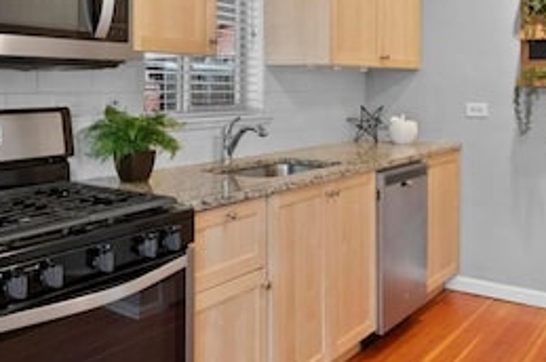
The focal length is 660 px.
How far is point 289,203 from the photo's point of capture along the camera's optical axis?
108 inches

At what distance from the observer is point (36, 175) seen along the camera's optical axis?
7.49ft

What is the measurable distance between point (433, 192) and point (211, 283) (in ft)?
7.14

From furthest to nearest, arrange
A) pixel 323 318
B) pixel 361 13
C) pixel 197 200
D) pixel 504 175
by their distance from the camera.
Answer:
1. pixel 504 175
2. pixel 361 13
3. pixel 323 318
4. pixel 197 200

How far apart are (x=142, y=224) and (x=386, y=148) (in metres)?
2.55

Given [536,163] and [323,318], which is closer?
[323,318]

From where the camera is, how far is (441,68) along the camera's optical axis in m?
4.57

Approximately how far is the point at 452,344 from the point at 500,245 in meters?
1.02

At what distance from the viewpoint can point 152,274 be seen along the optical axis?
6.44 feet

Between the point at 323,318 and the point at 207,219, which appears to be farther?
the point at 323,318

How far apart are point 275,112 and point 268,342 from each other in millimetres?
1532

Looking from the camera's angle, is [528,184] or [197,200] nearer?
[197,200]

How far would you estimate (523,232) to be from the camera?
175 inches

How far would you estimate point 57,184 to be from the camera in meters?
2.33

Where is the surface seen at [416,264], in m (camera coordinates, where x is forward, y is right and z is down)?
(3.93, 0.79, 0.44)

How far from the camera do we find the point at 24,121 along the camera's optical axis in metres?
2.24

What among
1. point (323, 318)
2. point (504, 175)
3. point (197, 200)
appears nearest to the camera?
point (197, 200)

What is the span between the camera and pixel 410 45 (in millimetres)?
4445

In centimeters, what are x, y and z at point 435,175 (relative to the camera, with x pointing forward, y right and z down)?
(418, 97, -5)

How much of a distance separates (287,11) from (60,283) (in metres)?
2.35

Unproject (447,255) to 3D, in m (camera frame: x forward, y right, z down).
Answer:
(4.45, 1.09, 0.45)

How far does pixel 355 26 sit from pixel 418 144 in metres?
1.10

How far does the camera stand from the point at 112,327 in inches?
73.4
